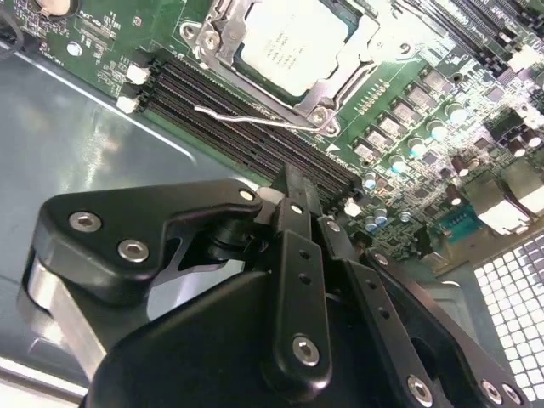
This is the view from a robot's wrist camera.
Query: How far away does the cpu located at (293, 38) sit from the point where this was shot? Use a full sentence.
Result: The image puts the cpu located at (293, 38) at a depth of 164 millimetres.
Query: is the point at (14, 84) nearer to camera compared to the point at (461, 332)
Result: No.
Query: Could you check if the point at (158, 33) is closer to the camera than 270 millimetres?
Result: Yes.
Query: Find which of the point at (436, 240) and the point at (318, 282) lies farther from the camera. Use a full sentence.
Result: Of the point at (436, 240) and the point at (318, 282), the camera is farther from the point at (436, 240).
